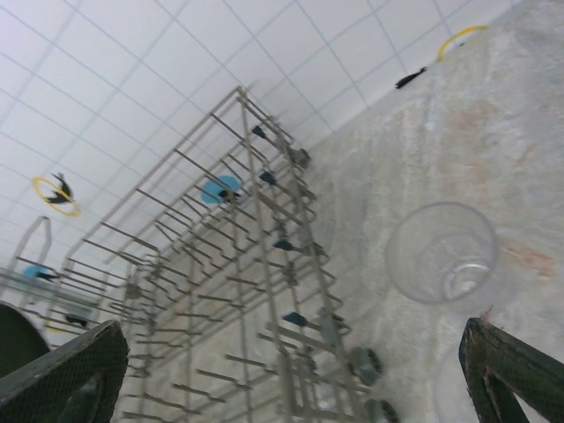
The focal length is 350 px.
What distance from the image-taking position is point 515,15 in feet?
1.452

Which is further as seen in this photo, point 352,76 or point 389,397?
point 352,76

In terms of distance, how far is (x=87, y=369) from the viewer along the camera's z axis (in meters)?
0.078

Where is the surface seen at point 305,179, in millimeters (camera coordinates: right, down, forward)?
(32, -53, 562)

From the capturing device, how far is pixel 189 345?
53.4 cm

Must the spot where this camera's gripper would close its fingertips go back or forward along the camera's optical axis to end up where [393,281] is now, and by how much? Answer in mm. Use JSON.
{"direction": "forward", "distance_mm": 175}

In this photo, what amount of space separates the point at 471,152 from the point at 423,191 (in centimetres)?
6.6

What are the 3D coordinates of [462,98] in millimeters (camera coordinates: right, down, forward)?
(221, -142, 427)

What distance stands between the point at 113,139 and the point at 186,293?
0.953ft

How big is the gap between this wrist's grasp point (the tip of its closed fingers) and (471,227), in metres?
0.234

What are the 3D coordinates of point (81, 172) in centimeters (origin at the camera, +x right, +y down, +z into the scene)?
(-37.4, -7.3, 62.7)

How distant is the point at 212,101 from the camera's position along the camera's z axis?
54.2 cm

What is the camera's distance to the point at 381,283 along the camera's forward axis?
0.379m

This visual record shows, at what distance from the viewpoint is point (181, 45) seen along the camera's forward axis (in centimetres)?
47.5

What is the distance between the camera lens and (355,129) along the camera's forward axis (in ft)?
1.762

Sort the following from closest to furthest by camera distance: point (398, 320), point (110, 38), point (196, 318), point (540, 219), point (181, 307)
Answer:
point (540, 219) < point (398, 320) < point (110, 38) < point (196, 318) < point (181, 307)

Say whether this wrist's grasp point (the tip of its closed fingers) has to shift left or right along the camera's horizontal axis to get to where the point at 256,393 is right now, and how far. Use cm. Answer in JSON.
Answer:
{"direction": "left", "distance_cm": 3.6}

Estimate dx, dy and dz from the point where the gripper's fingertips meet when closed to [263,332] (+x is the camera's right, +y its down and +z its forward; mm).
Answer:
(-31, 126, 363)

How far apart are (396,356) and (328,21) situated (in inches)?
16.65

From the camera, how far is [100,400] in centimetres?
8.3

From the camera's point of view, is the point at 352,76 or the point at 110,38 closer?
the point at 110,38

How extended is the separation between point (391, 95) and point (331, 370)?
0.413 meters

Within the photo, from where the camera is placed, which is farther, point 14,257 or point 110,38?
point 14,257

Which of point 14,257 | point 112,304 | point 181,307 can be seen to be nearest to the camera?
point 181,307

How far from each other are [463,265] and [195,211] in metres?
0.522

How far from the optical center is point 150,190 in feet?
2.207

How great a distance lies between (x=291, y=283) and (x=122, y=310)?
0.457 meters
